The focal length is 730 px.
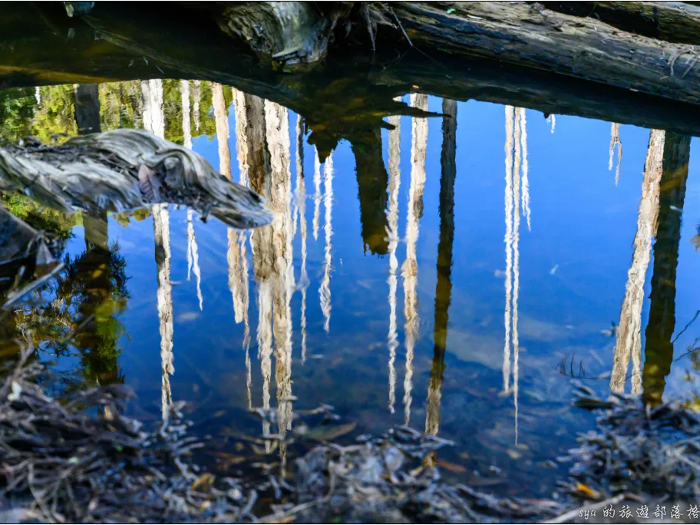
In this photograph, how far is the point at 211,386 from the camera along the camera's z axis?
3435 millimetres

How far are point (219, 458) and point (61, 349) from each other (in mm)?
1201

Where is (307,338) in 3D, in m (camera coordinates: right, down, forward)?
(-0.23, 0.40, 3.84)

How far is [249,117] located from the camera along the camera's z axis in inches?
269

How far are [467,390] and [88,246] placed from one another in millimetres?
2584

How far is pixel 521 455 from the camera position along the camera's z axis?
9.90 feet

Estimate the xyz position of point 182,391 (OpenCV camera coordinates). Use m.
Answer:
(-0.78, 0.60, 3.38)

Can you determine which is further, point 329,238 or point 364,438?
point 329,238

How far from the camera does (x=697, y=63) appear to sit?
661 cm

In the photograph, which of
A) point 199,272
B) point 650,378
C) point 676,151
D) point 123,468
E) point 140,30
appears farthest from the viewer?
point 140,30

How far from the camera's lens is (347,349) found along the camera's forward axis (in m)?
3.75

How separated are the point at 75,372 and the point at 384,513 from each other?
5.59 feet

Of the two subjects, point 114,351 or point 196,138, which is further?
point 196,138

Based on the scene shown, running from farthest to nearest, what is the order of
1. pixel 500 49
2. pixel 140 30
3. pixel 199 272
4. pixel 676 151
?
1. pixel 140 30
2. pixel 500 49
3. pixel 676 151
4. pixel 199 272

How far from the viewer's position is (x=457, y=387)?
11.3ft

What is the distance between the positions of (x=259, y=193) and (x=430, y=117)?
2317 millimetres

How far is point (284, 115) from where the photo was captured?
680cm

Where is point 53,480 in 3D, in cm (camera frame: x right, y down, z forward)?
(-106, 78, 261)

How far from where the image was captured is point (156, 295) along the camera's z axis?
4176mm

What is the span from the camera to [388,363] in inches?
143

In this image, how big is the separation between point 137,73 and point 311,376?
5477mm

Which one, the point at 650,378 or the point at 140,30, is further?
the point at 140,30

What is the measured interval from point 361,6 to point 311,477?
20.4ft
